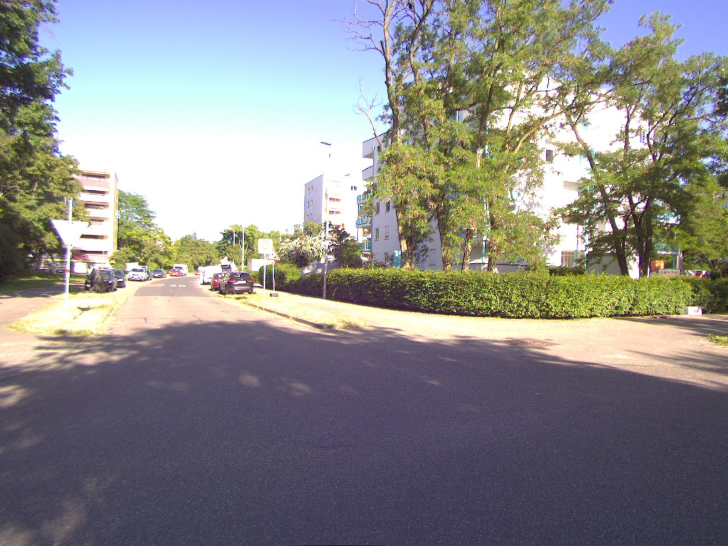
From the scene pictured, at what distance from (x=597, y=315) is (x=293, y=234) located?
163 ft

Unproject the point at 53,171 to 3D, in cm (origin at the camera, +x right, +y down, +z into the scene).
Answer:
(-2659, -834, 3720)

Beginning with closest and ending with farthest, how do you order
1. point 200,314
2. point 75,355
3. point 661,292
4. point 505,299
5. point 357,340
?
point 75,355 → point 357,340 → point 200,314 → point 505,299 → point 661,292

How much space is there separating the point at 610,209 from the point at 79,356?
92.1 ft

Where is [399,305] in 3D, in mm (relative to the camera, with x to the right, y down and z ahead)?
(1490, 1327, 19125)

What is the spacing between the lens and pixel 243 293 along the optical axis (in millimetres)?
26876

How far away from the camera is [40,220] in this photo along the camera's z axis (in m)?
36.0

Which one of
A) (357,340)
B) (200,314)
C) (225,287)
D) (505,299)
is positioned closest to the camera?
(357,340)

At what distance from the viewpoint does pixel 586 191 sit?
25.9 meters

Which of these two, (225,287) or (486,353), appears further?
(225,287)

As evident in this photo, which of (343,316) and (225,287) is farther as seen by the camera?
(225,287)

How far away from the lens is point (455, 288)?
16.5 meters

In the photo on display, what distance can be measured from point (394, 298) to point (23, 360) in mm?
13781

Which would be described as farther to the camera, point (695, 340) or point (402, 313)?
point (402, 313)

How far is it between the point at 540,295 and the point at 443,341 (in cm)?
649

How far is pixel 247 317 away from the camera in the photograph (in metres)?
14.6

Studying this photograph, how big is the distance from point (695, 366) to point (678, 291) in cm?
1297

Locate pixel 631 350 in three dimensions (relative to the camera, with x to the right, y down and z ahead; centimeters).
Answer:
(599, 167, 1035)

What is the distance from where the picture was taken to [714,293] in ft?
70.9

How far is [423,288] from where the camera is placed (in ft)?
57.1

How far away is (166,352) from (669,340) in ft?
39.4

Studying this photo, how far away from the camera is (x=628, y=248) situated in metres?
31.0

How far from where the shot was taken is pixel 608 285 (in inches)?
662
